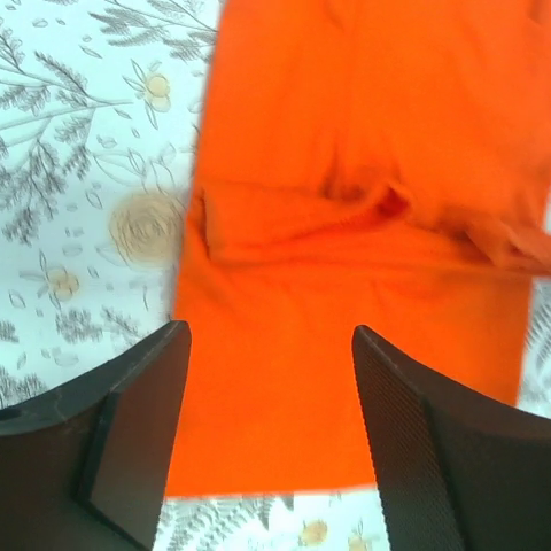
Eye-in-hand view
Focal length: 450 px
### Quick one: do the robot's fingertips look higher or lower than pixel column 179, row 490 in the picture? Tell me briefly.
The robot's fingertips are higher in the picture.

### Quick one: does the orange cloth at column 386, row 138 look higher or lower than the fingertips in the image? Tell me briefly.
The orange cloth at column 386, row 138 is higher in the image.

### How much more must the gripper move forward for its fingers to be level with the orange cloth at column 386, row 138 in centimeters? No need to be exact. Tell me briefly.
Roughly 14 centimetres.

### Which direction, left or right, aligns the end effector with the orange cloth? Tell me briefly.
Right, I think.

